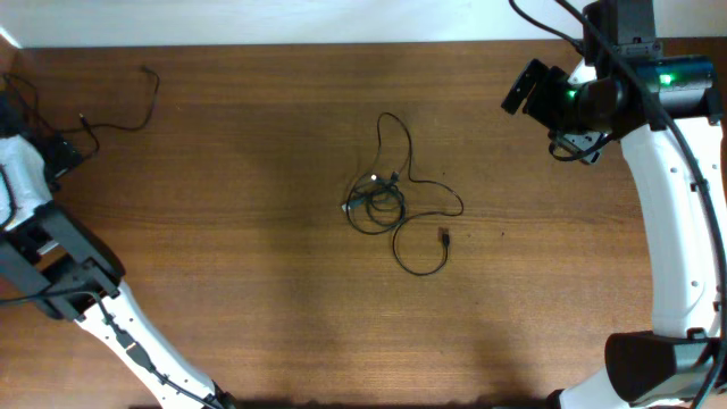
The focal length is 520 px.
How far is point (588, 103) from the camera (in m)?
0.54
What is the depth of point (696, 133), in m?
0.43
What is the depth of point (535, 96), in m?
0.61
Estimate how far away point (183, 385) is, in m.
0.67
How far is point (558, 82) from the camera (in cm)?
61.4
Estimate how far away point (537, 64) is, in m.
0.63
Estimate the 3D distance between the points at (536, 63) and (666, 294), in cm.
31.8
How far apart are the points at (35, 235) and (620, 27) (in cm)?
67.0
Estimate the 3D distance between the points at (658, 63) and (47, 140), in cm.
91.4
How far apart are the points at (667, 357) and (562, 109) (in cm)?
29.1
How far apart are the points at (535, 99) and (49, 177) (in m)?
0.79
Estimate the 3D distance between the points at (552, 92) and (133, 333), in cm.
58.7
